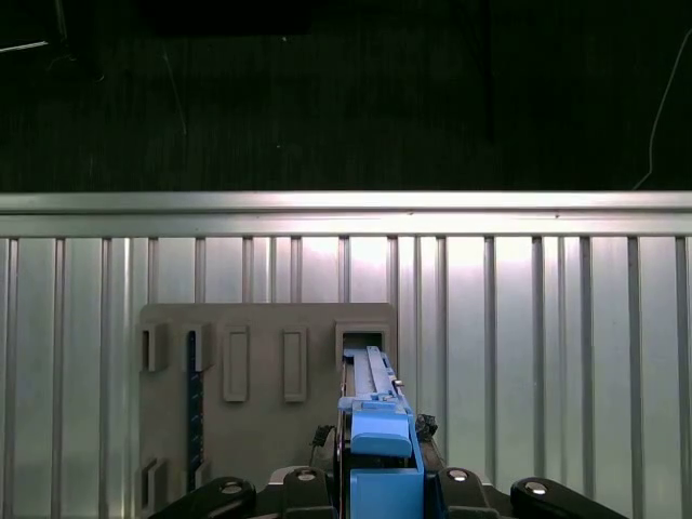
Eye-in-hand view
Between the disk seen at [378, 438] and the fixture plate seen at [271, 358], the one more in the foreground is the disk.
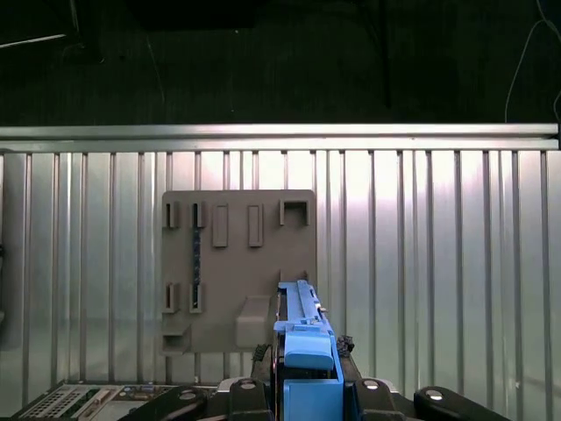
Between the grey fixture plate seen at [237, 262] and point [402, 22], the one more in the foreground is the grey fixture plate seen at [237, 262].
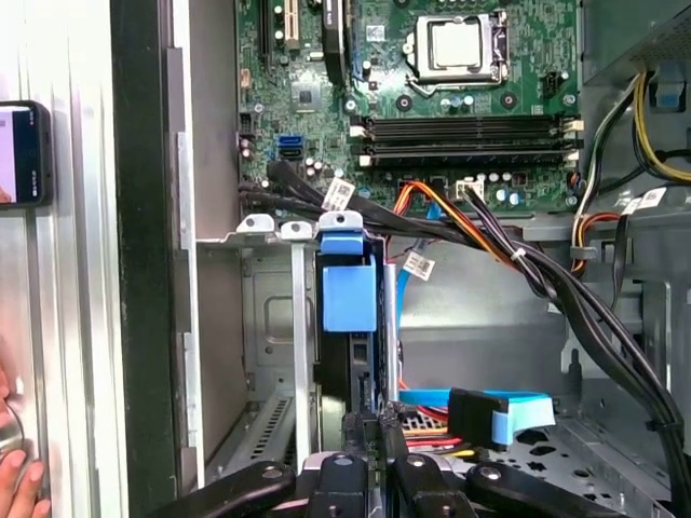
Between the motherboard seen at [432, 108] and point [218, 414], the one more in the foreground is point [218, 414].
